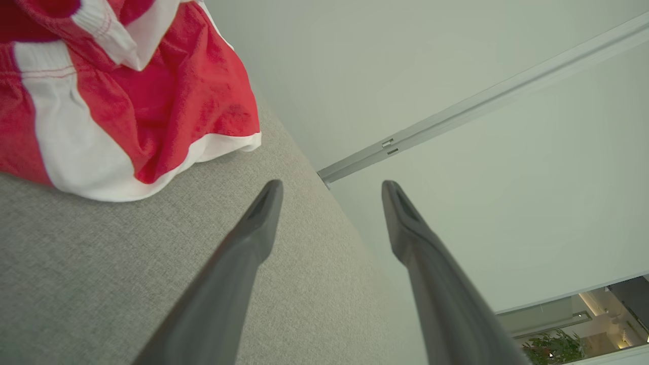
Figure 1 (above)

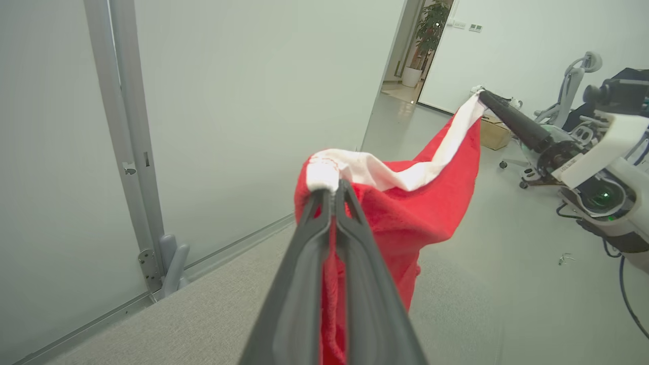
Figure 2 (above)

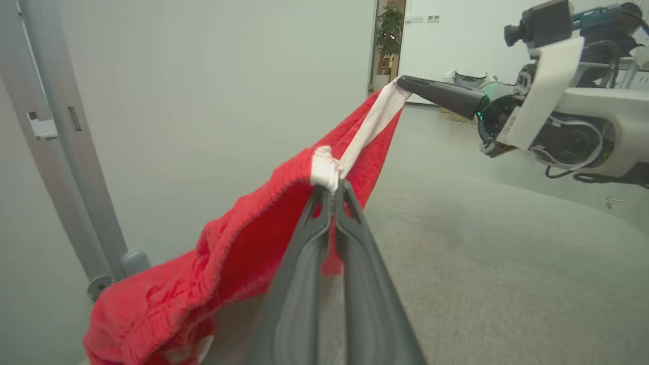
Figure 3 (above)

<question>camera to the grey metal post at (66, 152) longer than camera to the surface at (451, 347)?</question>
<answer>Yes</answer>
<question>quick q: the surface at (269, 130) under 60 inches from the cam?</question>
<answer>Yes</answer>
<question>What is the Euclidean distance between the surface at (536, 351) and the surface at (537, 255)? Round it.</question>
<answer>About 6 inches</answer>
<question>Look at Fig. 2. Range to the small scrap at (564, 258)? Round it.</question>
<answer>About 56 inches</answer>
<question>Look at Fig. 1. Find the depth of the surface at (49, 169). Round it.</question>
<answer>About 5 inches</answer>
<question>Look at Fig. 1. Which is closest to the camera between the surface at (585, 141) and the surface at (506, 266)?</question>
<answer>The surface at (585, 141)</answer>
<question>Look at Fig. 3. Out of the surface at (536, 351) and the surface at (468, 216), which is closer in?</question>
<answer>The surface at (536, 351)</answer>
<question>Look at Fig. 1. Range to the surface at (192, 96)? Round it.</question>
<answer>About 7 inches</answer>
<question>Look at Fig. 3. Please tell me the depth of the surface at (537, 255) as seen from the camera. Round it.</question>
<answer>About 12 inches</answer>
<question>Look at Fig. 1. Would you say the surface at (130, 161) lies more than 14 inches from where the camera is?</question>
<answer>No</answer>
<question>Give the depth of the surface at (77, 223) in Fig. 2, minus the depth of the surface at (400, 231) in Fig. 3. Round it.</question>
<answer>7 inches</answer>
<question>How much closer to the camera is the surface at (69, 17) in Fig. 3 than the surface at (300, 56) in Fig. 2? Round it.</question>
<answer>18 inches</answer>
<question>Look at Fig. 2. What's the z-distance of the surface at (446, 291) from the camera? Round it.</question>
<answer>About 23 inches</answer>
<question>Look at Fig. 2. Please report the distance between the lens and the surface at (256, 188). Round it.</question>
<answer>About 35 inches</answer>
